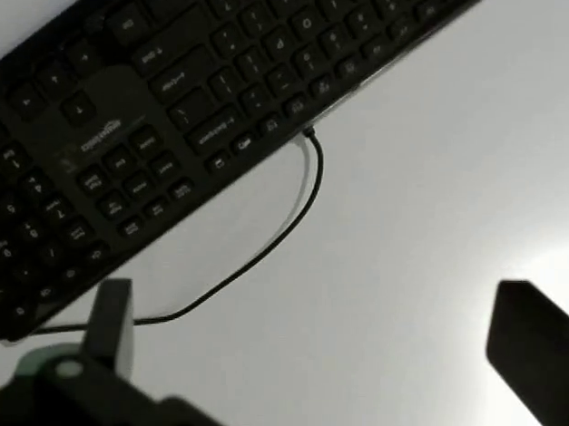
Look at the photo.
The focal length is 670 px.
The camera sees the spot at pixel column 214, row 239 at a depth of 0.442m.
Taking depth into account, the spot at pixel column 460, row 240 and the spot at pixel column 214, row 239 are 0.198m apart.
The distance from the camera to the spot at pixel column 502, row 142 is 0.505m.
